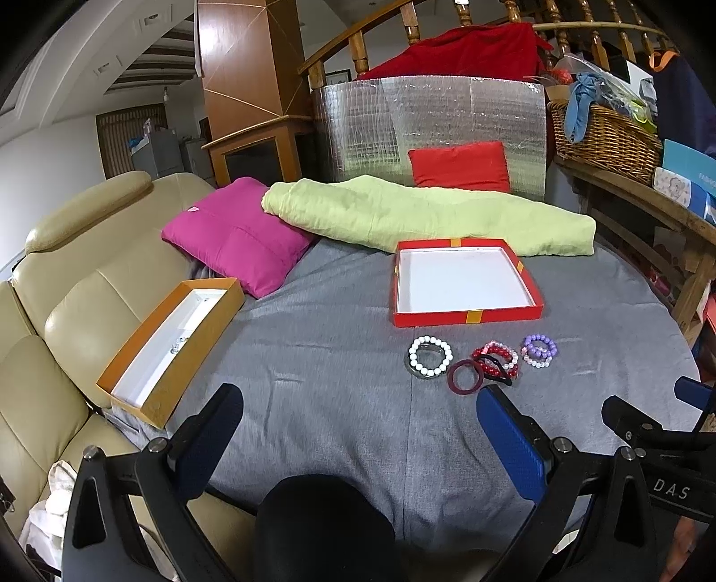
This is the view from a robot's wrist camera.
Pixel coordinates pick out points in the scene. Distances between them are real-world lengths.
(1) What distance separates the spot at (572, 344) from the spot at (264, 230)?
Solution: About 71.0cm apart.
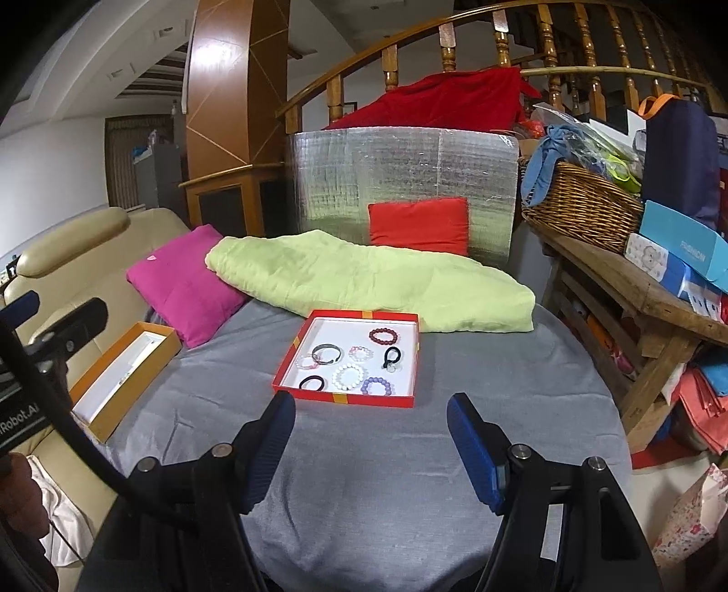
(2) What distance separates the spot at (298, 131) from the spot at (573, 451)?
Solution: About 150.0cm apart.
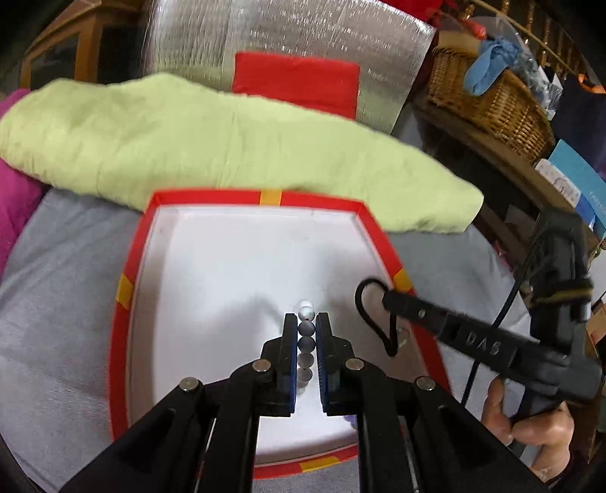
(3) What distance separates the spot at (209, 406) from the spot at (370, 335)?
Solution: About 16.9cm apart.
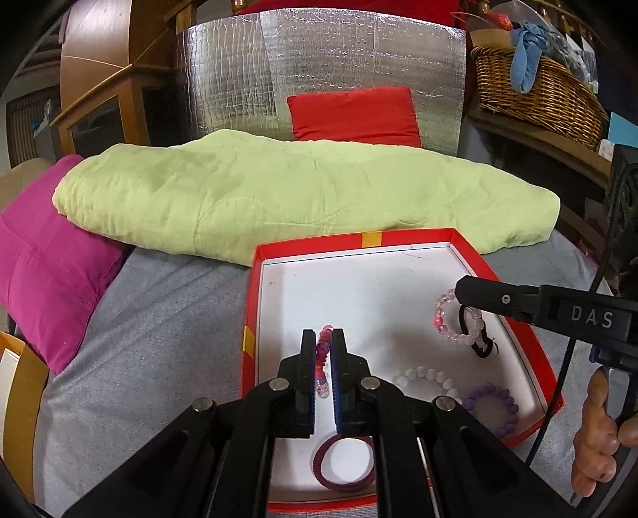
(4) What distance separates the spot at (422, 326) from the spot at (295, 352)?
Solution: About 12.3cm apart.
